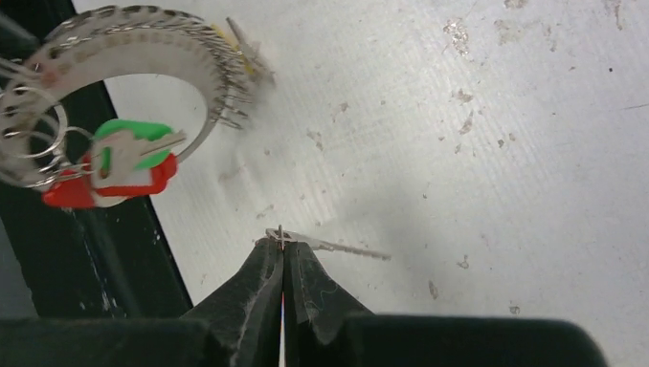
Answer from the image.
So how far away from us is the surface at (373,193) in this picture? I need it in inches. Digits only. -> 10.1
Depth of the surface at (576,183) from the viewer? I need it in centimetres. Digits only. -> 23.3
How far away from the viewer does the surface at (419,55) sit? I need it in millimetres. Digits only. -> 247
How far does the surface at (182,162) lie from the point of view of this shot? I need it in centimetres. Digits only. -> 28.1
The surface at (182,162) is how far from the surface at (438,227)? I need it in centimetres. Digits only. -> 17.3
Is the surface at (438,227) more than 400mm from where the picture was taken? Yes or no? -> no
